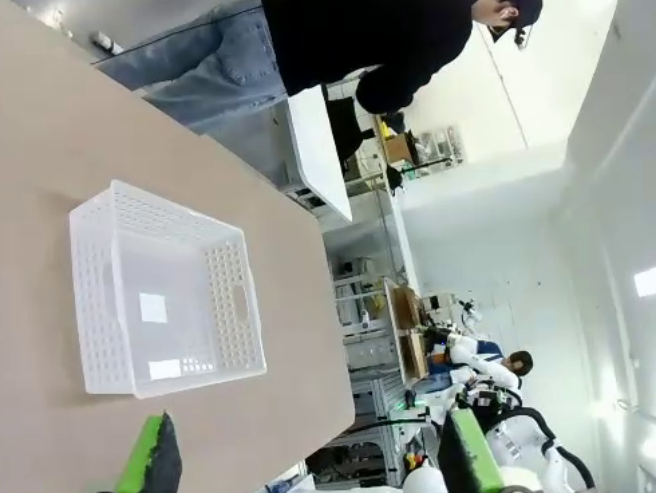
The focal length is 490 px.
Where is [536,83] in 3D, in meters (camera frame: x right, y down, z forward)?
(1.895, -1.486, 3.971)

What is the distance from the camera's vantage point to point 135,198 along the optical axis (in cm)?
48.9

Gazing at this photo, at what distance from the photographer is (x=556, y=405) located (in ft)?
14.242

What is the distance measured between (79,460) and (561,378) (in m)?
4.846

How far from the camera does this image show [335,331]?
1.238 meters

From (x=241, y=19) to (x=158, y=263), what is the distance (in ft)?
2.643

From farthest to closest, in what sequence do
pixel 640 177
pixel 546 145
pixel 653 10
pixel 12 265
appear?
pixel 546 145
pixel 640 177
pixel 653 10
pixel 12 265

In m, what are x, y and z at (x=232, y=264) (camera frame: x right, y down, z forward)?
(-0.138, 0.026, 0.693)

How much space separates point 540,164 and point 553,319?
151.0 centimetres

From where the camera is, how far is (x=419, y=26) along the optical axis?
1071mm

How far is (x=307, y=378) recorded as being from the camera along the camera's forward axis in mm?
974

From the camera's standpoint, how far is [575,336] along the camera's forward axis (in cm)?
430.7

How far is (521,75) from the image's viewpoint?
399.5 cm

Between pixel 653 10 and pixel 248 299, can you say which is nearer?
pixel 248 299

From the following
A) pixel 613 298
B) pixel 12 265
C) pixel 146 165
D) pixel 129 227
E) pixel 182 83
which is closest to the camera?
pixel 12 265

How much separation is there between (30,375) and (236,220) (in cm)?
52.8

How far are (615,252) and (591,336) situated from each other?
98.1 cm

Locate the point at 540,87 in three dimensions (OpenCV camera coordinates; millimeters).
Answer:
(1938, -1455, 3982)

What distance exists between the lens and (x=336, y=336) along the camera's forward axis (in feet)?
4.087

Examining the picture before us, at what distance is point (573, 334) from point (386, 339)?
8.039 feet

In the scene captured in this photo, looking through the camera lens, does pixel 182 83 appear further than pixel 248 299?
Yes

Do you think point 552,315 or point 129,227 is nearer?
point 129,227

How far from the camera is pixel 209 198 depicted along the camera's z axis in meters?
0.773
